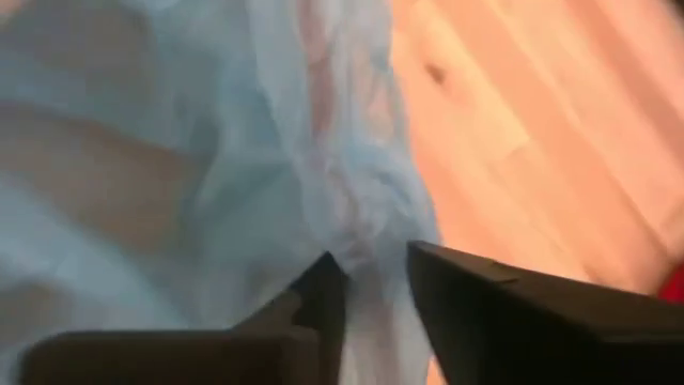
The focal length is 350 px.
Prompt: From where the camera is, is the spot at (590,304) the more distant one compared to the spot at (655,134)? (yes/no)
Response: No

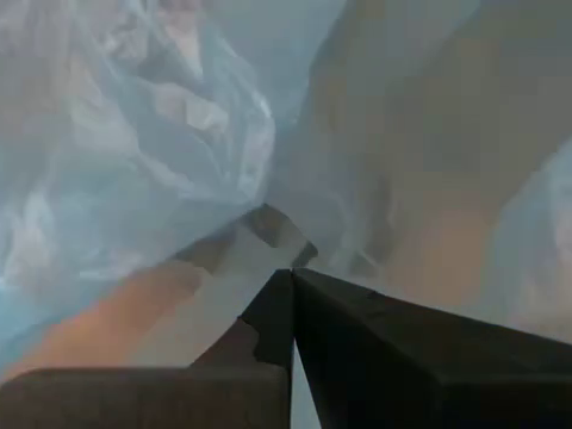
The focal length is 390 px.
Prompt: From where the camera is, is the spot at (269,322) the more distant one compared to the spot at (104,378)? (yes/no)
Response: Yes

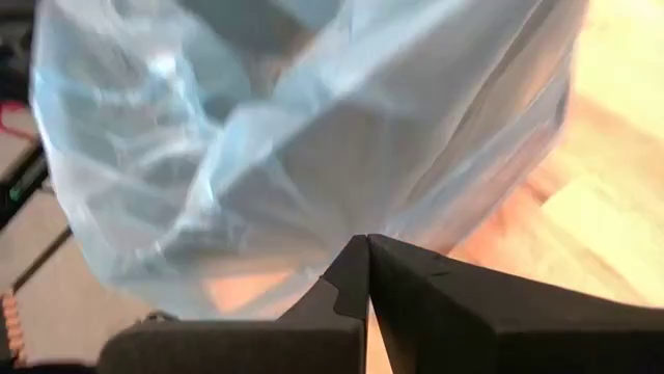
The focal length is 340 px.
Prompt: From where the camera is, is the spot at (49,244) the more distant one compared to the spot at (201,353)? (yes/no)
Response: Yes

